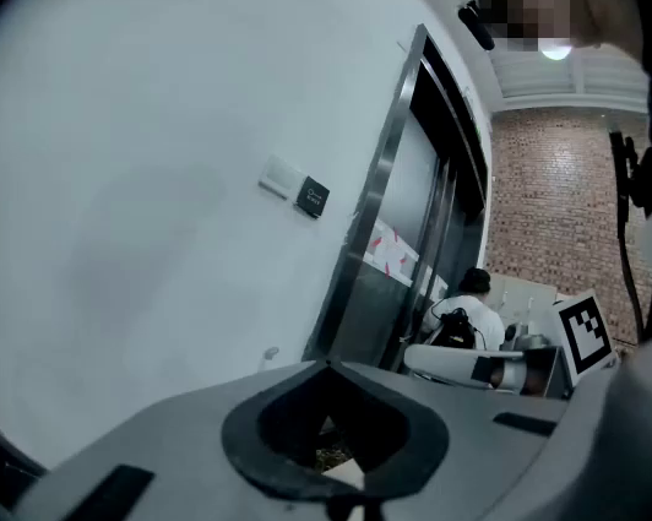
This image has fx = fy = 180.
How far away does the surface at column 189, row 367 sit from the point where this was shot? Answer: 13.7 inches
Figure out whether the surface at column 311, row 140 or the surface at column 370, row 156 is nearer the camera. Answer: the surface at column 311, row 140
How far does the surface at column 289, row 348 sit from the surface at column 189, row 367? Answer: 11.1 inches
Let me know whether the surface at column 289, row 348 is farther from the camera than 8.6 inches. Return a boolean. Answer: true
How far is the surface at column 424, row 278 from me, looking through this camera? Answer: 50.4 inches
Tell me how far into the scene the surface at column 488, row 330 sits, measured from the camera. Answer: 28.8 inches
